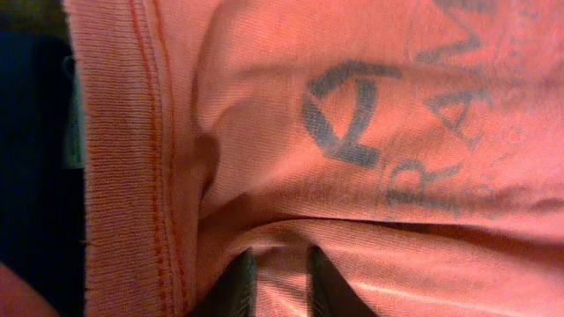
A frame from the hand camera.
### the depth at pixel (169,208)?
Roughly 0.087 m

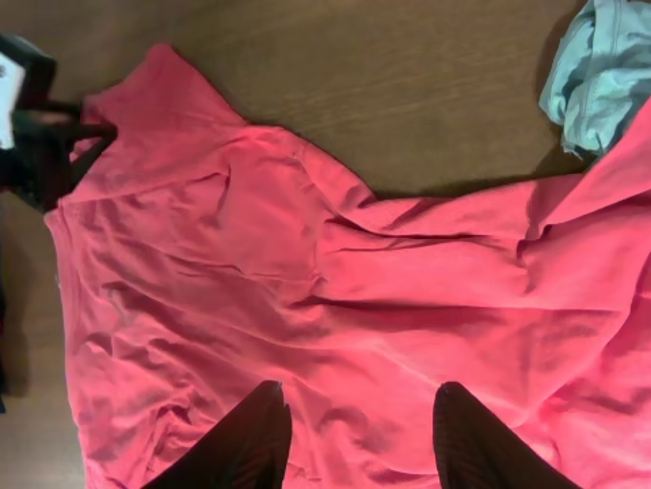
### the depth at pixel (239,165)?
Roughly 0.423 m

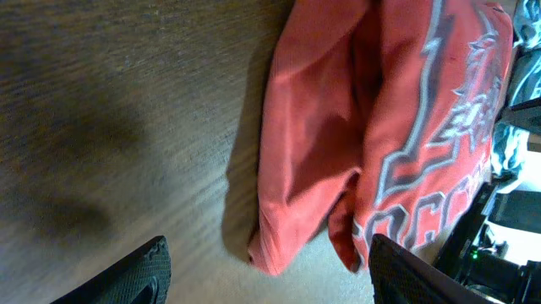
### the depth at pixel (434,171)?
Roughly 0.157 m

